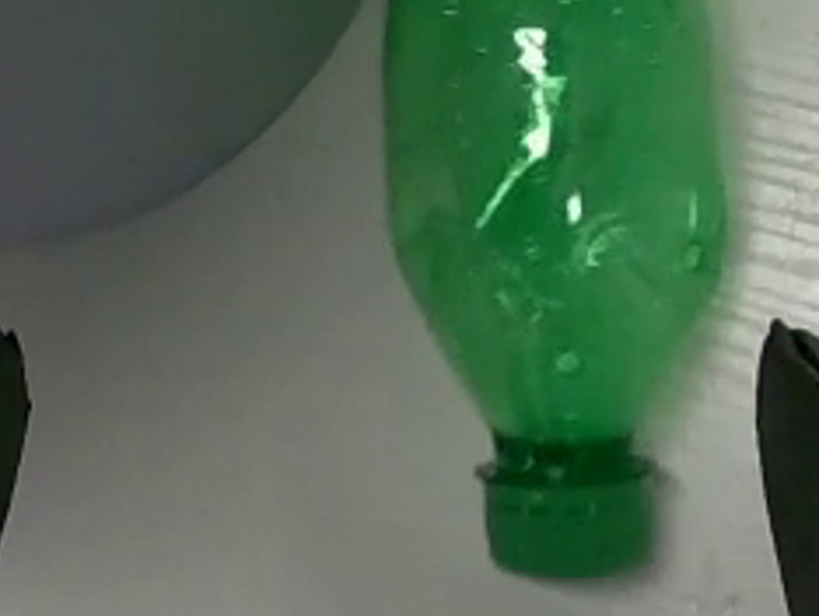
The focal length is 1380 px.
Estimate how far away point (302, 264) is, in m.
0.29
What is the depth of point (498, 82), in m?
0.24
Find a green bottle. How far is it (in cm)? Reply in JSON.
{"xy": [551, 96], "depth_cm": 23.4}
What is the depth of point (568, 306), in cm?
23.8
